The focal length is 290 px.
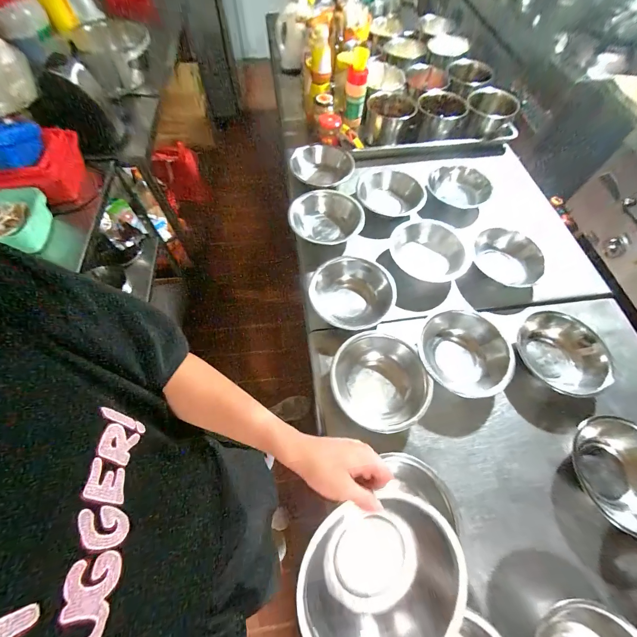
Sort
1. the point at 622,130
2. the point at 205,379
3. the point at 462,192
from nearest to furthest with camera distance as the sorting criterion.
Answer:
the point at 205,379 → the point at 462,192 → the point at 622,130

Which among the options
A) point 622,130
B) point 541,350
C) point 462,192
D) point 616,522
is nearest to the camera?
point 616,522

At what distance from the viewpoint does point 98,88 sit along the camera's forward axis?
913 mm

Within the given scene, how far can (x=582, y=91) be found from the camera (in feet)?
4.040

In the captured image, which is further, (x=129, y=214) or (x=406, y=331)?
(x=129, y=214)

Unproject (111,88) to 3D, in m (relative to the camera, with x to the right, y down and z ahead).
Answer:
(-0.671, -0.743, 0.933)

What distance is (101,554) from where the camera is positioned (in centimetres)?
21.2

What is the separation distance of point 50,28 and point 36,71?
9.11 inches

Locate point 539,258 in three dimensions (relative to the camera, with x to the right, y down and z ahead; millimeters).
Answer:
(522, -143, 681)

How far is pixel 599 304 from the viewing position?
0.711m

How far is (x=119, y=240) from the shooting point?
1.066 metres

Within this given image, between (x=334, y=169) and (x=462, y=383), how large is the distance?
2.334 ft

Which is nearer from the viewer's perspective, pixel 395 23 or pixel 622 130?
pixel 395 23

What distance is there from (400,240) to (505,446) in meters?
0.524

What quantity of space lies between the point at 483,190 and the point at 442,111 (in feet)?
1.050

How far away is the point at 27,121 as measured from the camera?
83.2 cm

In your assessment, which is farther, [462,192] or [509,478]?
[462,192]

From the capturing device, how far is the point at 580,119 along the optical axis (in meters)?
1.310

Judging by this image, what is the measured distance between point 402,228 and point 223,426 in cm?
64.3

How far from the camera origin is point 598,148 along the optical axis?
1349 mm

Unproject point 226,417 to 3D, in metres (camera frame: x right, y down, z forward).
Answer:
(-0.114, 0.122, 0.355)

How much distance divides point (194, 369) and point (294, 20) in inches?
47.24

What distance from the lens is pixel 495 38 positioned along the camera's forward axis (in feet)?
5.675
